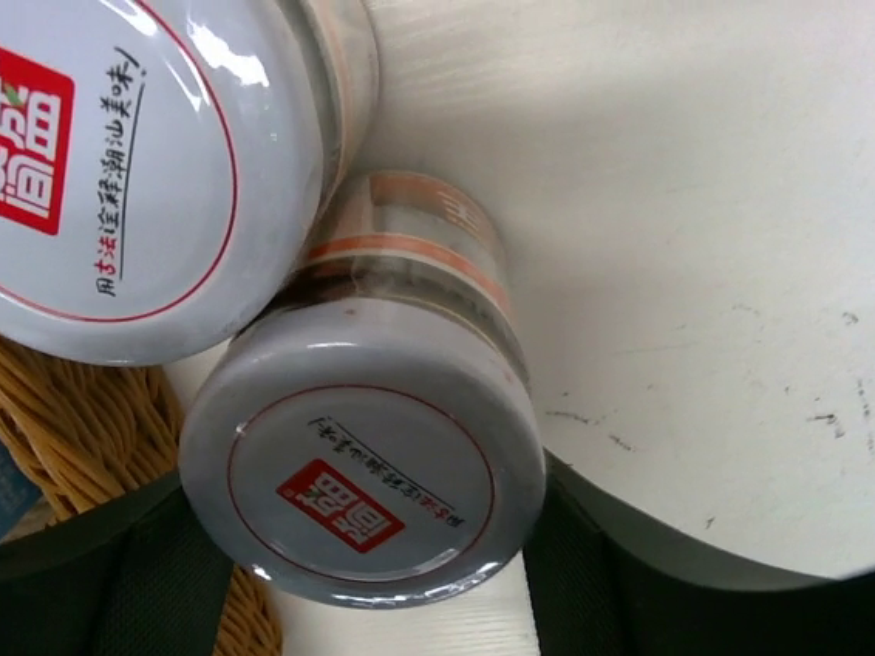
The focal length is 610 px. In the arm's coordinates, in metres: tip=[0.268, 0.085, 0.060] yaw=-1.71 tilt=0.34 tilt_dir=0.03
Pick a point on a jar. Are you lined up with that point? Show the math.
Jar: pixel (125, 163)
Going straight down, the gripper lands at: (381, 447)
Gap right in the image ≈ -0.025 m
Gap up in the image ≈ 0.076 m
Image right, in the arm's axes = (cos(yaw), sin(yaw)) = (cos(-1.71), sin(-1.71)) = (-0.139, -0.990)
Image up, in the arm's axes = (-sin(yaw), cos(yaw)) = (0.990, -0.139)
Move = gap right * image right + gap up * image up = -0.025 * (-0.139, -0.990) + 0.076 * (0.990, -0.139) = (0.079, 0.014) m
New position = tip + move = (0.268, 0.085) + (0.079, 0.014) = (0.347, 0.099) m
Distance to move = sqrt(0.079^2 + 0.014^2) = 0.080 m
Lined up (within 0.02 m)? 0.080 >= 0.02, so no
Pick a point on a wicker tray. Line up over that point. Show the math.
Wicker tray: pixel (91, 432)
Going straight down, the gripper lands at: (381, 447)
Gap right in the image ≈ -0.076 m
Gap up in the image ≈ -0.001 m
Image right, in the arm's axes = (cos(yaw), sin(yaw)) = (cos(-1.71), sin(-1.71)) = (-0.139, -0.990)
Image up, in the arm's axes = (-sin(yaw), cos(yaw)) = (0.990, -0.139)
Move = gap right * image right + gap up * image up = -0.076 * (-0.139, -0.990) + (-0.001) * (0.990, -0.139) = (0.010, 0.075) m
New position = tip + move = (0.268, 0.085) + (0.010, 0.075) = (0.278, 0.160) m
Distance to move = sqrt(0.010^2 + 0.075^2) = 0.076 m
Lined up to begin with (within 0.02 m)? 0.076 >= 0.02, so no
